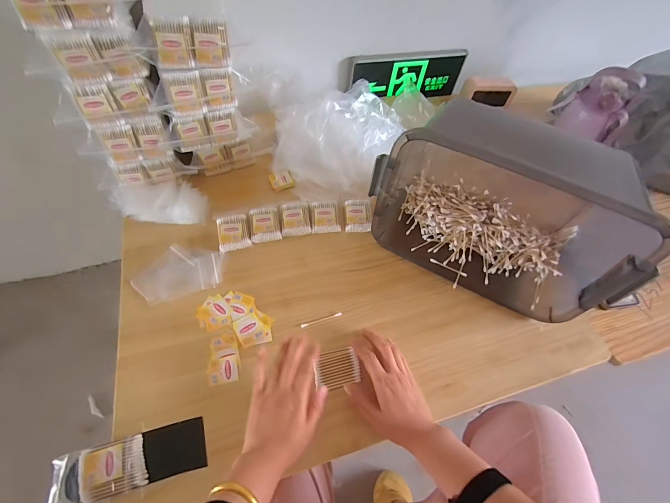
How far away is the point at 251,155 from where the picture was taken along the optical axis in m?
0.702

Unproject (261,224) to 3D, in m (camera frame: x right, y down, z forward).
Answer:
(-0.143, -0.052, 0.620)

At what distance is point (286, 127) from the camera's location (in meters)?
0.650

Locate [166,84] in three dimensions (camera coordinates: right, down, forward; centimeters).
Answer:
(-27.9, -27.7, 52.6)

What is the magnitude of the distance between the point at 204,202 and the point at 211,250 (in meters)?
0.115

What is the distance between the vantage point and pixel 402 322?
0.564 m

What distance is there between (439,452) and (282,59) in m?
1.038

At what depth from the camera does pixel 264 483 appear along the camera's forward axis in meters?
0.362

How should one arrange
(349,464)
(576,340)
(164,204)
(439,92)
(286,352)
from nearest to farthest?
(286,352) → (576,340) → (164,204) → (349,464) → (439,92)

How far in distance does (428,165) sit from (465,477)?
53.6cm

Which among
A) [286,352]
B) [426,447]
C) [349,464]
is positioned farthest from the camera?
[349,464]

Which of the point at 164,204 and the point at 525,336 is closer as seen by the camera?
the point at 525,336

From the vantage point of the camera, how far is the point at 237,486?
1.127 feet

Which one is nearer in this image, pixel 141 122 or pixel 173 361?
pixel 173 361

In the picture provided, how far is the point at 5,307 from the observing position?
0.999m

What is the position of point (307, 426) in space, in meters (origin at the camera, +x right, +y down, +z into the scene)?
(-0.036, 0.230, 0.417)

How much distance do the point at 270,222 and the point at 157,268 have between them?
219 mm

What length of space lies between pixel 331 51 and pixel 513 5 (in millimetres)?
490

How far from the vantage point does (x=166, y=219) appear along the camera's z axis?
2.032ft

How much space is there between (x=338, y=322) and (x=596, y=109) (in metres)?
0.761

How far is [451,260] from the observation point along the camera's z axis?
599 millimetres

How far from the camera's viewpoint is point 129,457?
42.0cm

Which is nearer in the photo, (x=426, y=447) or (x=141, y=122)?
(x=426, y=447)
